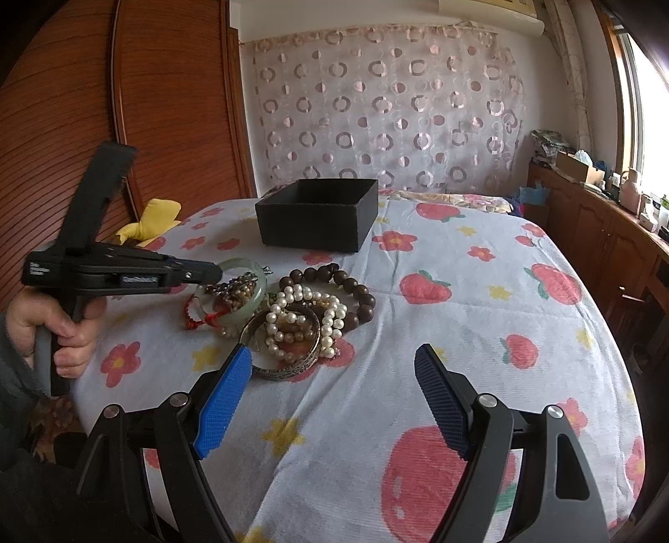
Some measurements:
how far apart the spot at pixel <216, 473> and the spot at pixel <196, 185>
[mm]
=> 1195 millimetres
What's the z-distance of the spot at pixel <216, 473> from the camera? [mm]
=> 103 millimetres
What distance is the spot at pixel <173, 250> from the camera at? [mm]
=> 350 millimetres
How far into the scene is the spot at pixel <299, 135>, counting from the camera? [mm]
=> 1959 millimetres
Estimate depth: the spot at pixel <302, 475>. [mm]
=> 106 millimetres
If you measured straight from the spot at pixel <224, 208> to the spot at pixel <299, 135> with a ruler, what would you get? [mm]
=> 1836 millimetres
